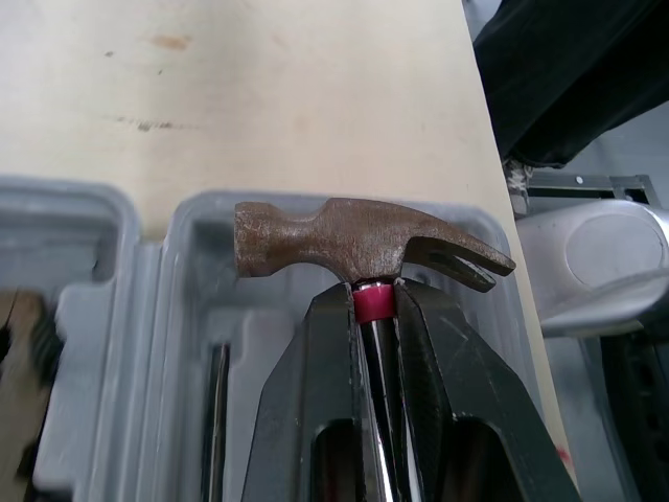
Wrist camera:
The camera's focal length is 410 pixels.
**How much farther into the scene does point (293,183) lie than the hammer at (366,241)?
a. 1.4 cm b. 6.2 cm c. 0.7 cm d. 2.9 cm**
b.

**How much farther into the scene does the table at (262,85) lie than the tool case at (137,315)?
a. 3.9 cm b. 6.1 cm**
b.

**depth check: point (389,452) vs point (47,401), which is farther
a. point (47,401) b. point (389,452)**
a.

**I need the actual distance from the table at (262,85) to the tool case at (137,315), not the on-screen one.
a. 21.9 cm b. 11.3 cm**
b.

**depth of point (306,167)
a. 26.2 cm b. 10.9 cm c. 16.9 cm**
c.

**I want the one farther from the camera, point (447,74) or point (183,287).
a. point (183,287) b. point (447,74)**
b.

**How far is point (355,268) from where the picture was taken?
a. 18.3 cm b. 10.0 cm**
b.

